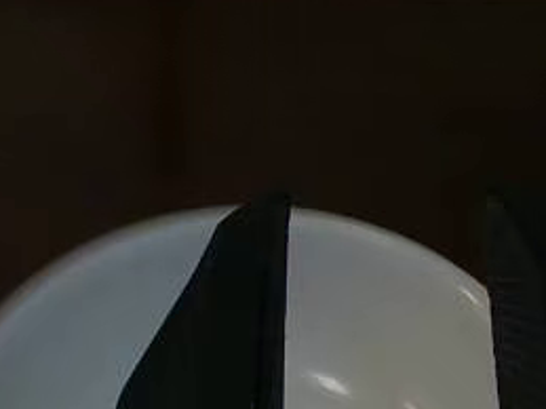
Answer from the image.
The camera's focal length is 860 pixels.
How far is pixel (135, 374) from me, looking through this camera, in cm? I'd estimate 8 cm.
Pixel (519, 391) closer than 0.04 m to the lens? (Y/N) N
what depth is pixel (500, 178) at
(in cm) 36 cm, roughly.
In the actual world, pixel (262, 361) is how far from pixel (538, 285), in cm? 3 cm
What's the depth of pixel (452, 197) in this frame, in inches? The camera is 14 in from pixel (452, 197).
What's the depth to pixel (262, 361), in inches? That's 3 in.
